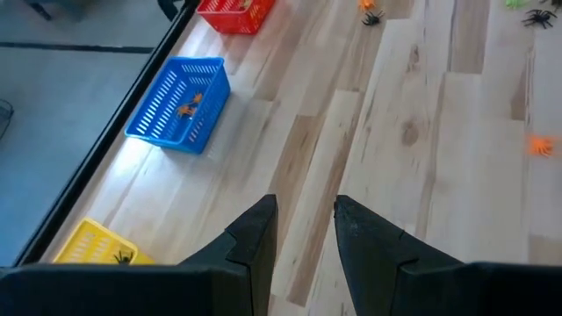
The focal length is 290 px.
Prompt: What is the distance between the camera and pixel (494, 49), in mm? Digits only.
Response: 359

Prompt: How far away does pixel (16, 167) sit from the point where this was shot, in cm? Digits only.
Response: 203.1

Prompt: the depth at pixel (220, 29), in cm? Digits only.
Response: 53.9

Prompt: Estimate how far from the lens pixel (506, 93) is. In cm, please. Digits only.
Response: 32.9

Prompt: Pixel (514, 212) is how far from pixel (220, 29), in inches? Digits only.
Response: 20.8

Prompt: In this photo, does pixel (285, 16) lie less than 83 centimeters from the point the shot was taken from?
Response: yes

